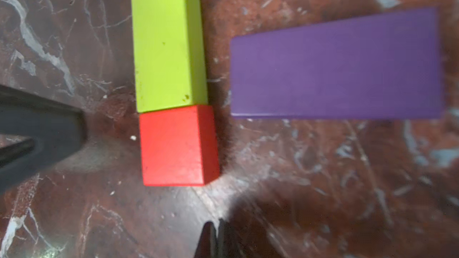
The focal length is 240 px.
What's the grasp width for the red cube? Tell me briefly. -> roughly 0.033 metres
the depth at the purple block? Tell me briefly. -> 0.073 metres, roughly.
